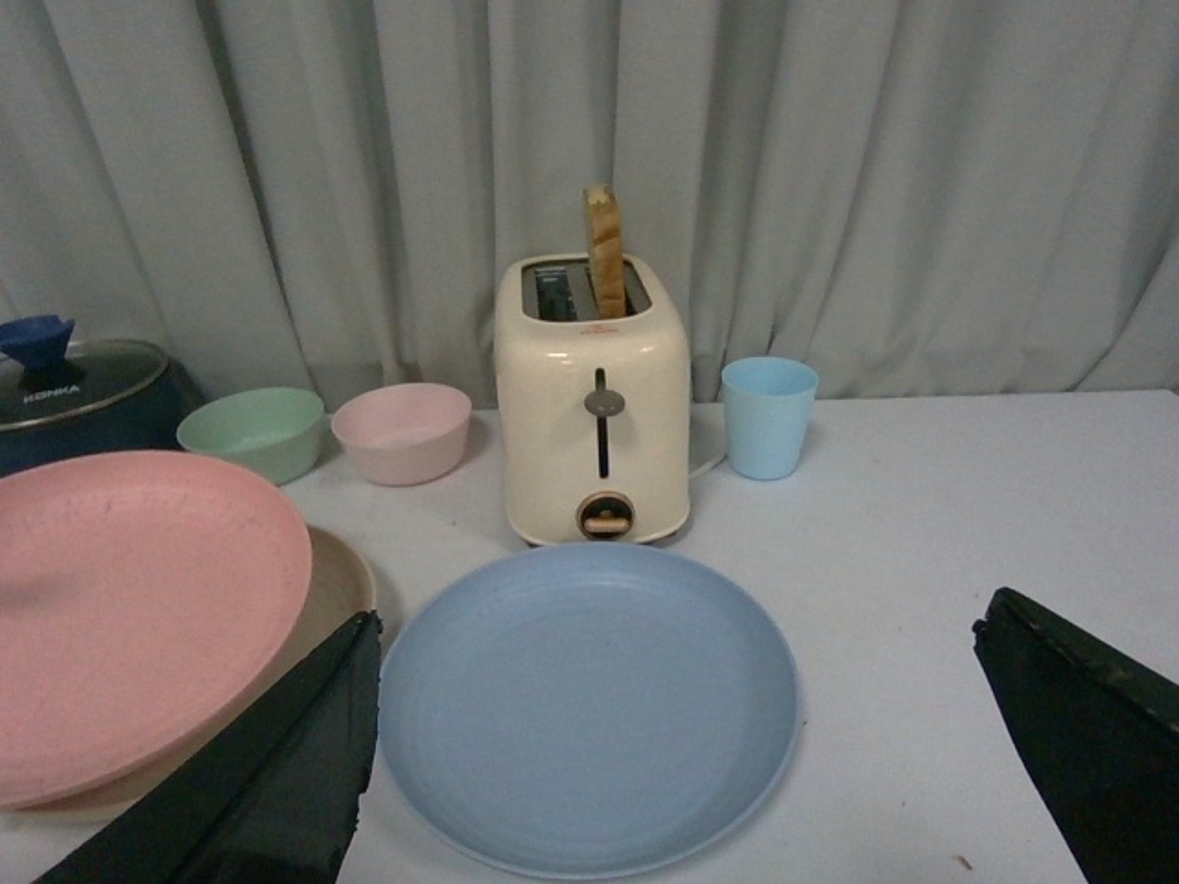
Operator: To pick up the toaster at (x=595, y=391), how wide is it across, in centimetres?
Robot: 12.7 cm
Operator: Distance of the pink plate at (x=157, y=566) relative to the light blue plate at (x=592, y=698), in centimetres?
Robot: 27.3 cm
